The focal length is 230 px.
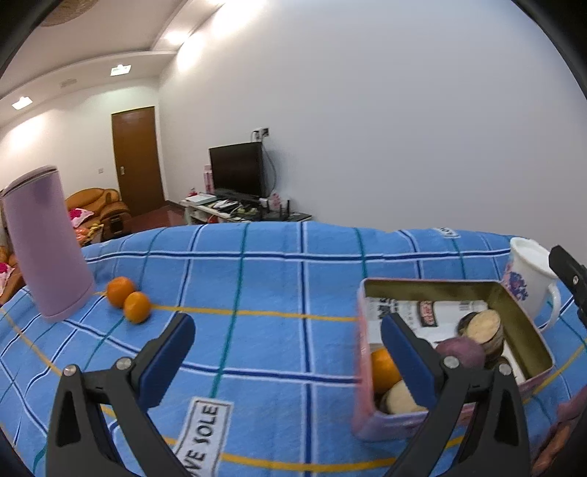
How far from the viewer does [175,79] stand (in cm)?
240.7

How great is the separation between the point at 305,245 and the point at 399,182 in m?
1.043

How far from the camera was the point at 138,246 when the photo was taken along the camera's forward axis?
313mm

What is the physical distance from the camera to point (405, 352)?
79 millimetres

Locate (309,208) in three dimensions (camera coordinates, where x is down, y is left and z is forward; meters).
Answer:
(-0.308, -0.157, 1.589)

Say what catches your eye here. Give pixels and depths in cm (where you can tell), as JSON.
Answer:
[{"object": "TV stand", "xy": [202, 209], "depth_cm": 194.8}, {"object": "lilac canister", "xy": [48, 242]}, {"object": "armchair", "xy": [99, 209], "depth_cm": 247.3}, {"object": "pink metal tin", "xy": [528, 330]}, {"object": "cloth-covered table", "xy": [279, 264], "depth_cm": 28.3}]

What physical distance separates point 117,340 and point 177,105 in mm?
3586

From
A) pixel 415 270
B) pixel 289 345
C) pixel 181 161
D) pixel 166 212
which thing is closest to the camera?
pixel 289 345

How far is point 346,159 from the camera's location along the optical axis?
1250 millimetres

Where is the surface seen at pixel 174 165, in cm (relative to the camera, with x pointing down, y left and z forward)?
(-142.2, 188.3, 321.0)

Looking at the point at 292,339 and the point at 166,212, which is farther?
the point at 166,212

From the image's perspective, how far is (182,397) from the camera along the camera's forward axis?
14.7 cm

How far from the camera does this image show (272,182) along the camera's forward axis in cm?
174.8

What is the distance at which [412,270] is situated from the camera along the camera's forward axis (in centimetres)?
25.7

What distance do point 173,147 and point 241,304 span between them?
3.740 metres

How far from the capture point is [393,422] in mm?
93

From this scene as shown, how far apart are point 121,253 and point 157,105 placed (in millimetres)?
4591

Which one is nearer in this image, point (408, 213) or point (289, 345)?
point (289, 345)
